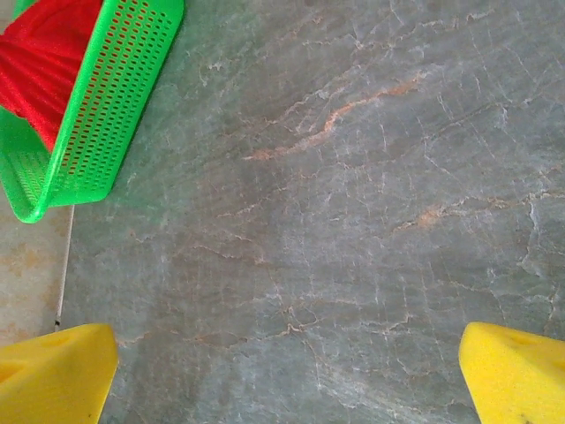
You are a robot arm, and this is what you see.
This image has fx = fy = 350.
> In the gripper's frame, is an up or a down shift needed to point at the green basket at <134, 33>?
up
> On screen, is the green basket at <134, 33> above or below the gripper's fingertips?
above
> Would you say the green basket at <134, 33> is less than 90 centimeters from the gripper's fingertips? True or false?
true
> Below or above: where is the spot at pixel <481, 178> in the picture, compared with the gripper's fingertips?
above
